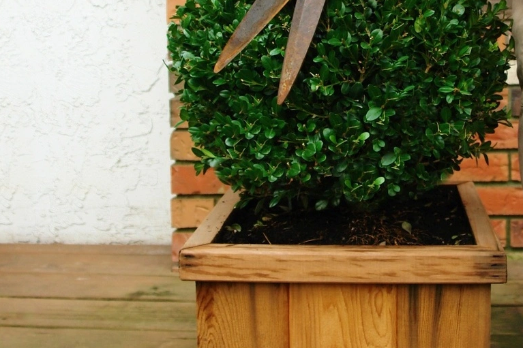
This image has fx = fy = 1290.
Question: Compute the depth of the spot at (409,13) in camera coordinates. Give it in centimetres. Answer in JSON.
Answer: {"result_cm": 154.9}

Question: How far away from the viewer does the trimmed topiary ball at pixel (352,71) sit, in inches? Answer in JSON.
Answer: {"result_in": 61.1}

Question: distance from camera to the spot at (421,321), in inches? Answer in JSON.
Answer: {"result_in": 61.0}

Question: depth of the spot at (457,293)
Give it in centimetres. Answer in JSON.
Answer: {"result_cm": 154.1}

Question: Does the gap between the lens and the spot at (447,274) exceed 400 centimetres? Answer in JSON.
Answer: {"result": false}

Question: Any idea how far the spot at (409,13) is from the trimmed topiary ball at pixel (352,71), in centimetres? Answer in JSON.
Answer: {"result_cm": 9.7}

